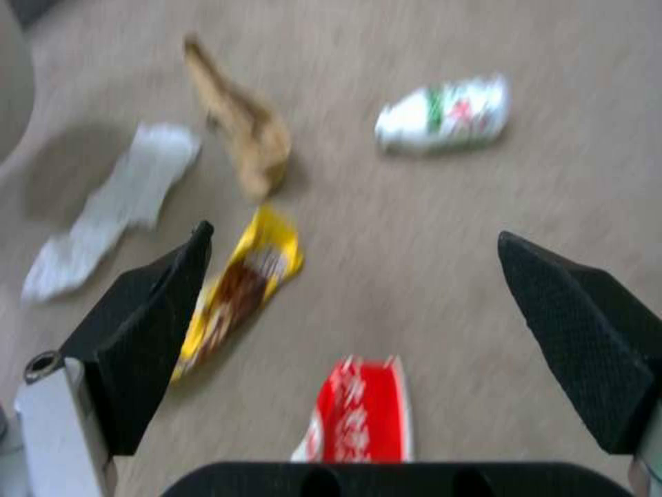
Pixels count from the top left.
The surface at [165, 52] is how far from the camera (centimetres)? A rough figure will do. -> 54
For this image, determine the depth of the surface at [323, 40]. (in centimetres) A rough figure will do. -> 50
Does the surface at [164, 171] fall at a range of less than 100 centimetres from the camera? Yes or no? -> yes
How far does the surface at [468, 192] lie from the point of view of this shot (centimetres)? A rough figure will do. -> 34
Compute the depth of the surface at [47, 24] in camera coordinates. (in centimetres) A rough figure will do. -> 63
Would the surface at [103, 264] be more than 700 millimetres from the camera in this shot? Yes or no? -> no
